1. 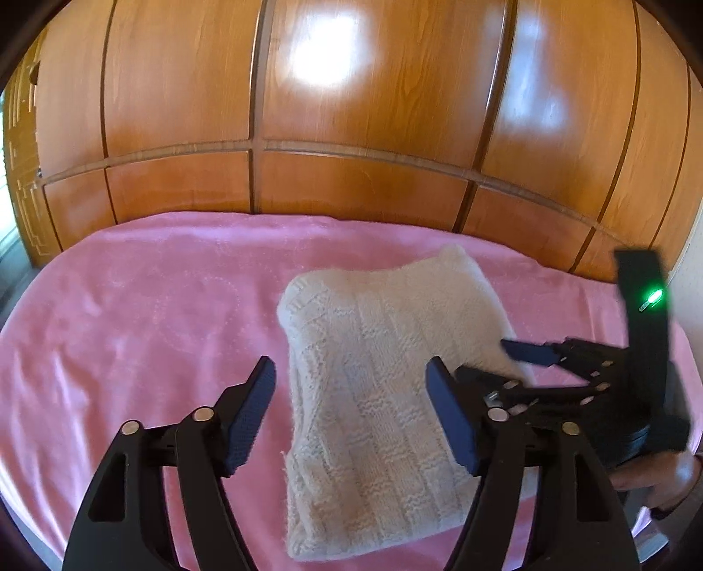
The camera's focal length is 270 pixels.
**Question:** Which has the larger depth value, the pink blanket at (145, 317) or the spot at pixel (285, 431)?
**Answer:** pink blanket at (145, 317)

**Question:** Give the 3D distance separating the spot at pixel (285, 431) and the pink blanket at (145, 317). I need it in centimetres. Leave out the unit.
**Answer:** 21.4

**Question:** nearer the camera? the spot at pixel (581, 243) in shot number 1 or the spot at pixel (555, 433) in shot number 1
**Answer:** spot at pixel (555, 433) in shot number 1

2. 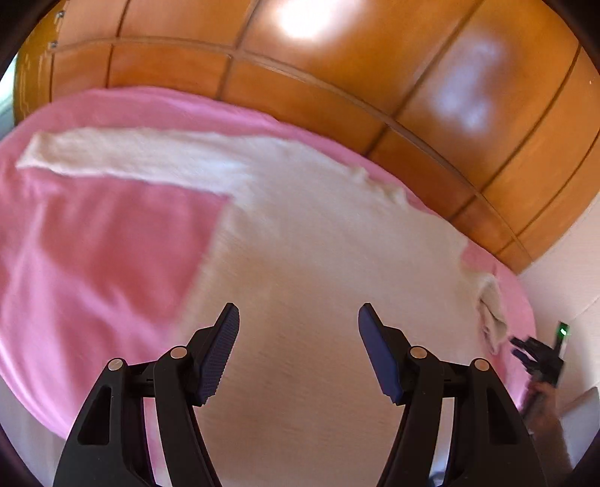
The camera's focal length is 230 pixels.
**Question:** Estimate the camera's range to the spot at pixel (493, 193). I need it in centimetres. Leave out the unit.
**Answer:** 52.8

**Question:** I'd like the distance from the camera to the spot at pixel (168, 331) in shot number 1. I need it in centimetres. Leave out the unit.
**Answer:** 24.4

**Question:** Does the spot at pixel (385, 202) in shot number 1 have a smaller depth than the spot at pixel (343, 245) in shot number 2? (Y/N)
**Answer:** N

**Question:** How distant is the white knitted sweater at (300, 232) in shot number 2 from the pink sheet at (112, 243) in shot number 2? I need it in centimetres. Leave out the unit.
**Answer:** 20.7

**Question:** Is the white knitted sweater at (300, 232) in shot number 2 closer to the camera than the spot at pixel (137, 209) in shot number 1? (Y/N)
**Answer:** Y

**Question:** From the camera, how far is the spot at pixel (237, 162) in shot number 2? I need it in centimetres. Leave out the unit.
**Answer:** 30.0

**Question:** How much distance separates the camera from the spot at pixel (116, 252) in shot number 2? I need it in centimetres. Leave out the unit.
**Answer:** 16.3

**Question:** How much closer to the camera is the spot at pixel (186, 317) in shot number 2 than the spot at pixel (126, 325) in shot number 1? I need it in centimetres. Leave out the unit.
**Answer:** 7.0

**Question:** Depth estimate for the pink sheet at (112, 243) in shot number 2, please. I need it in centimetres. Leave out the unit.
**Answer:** 16.5

